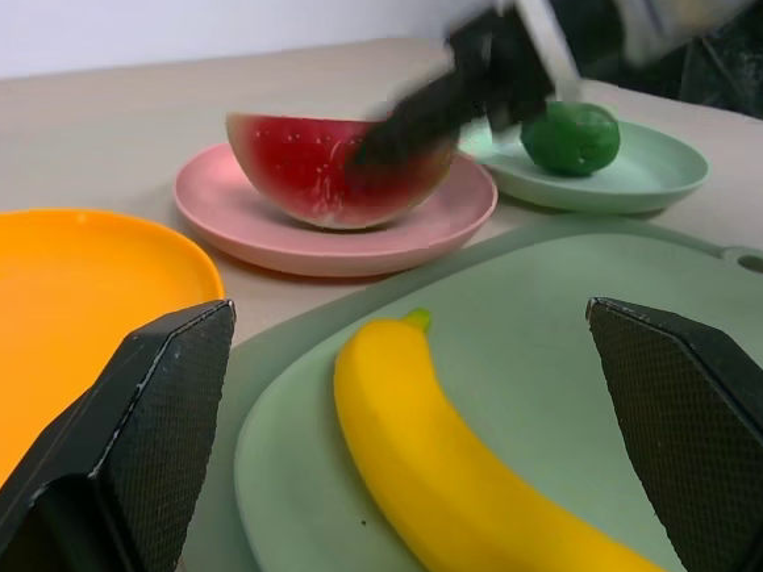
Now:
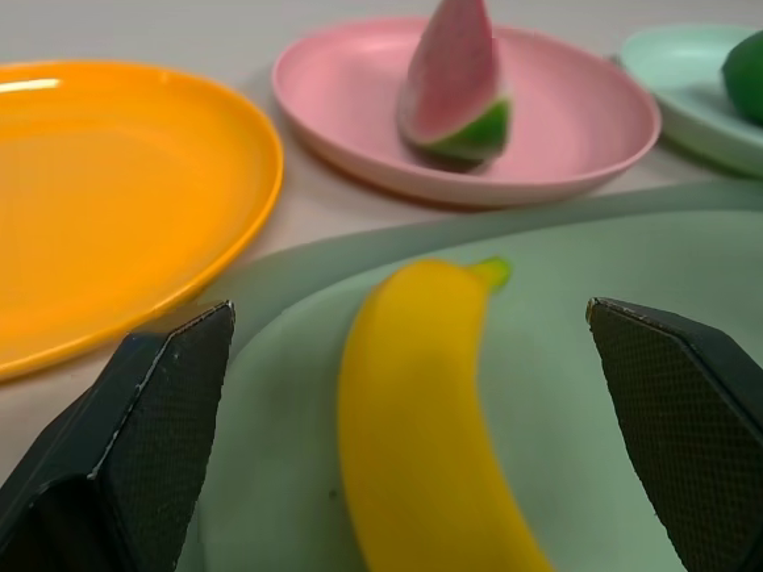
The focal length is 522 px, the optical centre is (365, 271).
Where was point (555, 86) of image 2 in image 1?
hidden
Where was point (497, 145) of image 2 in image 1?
[388, 223]
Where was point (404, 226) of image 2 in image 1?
[334, 302]
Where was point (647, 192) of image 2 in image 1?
[502, 236]
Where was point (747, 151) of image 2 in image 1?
[558, 193]
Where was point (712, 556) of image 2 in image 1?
on the gripper
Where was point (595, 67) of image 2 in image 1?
hidden
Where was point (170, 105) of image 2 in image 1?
[89, 245]
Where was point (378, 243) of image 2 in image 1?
[319, 320]
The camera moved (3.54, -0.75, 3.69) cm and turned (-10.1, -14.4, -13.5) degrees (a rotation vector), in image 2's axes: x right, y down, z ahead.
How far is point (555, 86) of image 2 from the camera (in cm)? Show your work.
In image 1: hidden, so can't triangulate
Estimated depth ≈ 31.4 cm
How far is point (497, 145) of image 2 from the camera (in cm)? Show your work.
In image 1: (388, 223)
Lens distortion: small
Corrected for the turn = (388, 223) rotated by (10.1, 14.4, 13.5) degrees = (549, 147)
Disparity in x = 549 - 497 = 52 px
Pixels from centre = 549 - 365 = 184 px
Depth = (focal length × move right - pixels from centre × move ahead) / disparity = (522 × 3.54 - 184 × 3.69) / 52 = (1847.88 - 678.96) / 52 = 1168.92 / 52 = 22.5 cm
